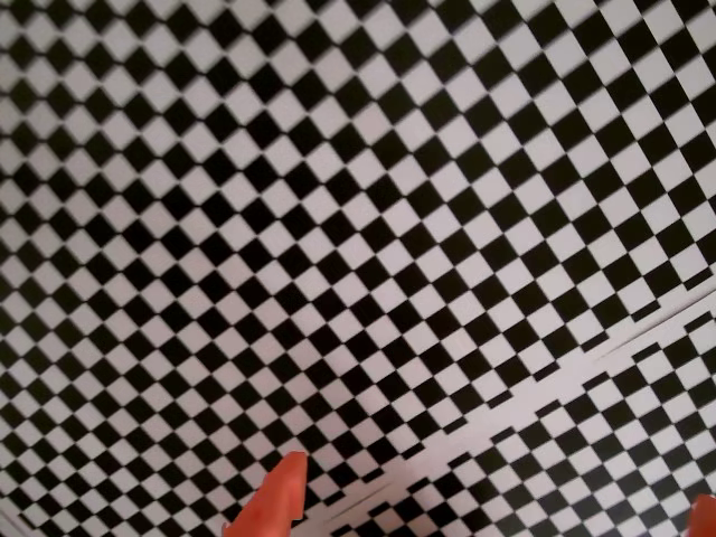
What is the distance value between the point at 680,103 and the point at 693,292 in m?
0.047

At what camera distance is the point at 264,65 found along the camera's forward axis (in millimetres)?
86

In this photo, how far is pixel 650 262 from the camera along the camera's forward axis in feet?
0.321

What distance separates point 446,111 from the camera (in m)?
0.089

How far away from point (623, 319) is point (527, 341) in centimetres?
2.5

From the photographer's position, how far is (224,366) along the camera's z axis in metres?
0.107

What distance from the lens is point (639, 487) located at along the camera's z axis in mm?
115

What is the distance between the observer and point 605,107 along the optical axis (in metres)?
0.088

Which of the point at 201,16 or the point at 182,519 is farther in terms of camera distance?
the point at 182,519

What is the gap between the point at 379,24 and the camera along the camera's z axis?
0.084 m

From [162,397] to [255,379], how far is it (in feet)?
0.089

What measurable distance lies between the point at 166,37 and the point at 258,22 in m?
0.021

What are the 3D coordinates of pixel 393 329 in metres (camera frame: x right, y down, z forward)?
(0.010, 0.015, 0.104)

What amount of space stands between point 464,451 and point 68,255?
4.70 inches

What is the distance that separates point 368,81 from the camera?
8.7cm

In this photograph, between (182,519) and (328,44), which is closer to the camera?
(328,44)

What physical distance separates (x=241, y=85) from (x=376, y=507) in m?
0.122

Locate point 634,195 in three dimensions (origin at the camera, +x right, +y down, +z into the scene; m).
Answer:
(0.067, -0.019, 0.093)

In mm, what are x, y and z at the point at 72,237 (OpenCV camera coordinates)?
(-71, -9, 97)

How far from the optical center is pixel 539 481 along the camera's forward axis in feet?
0.377
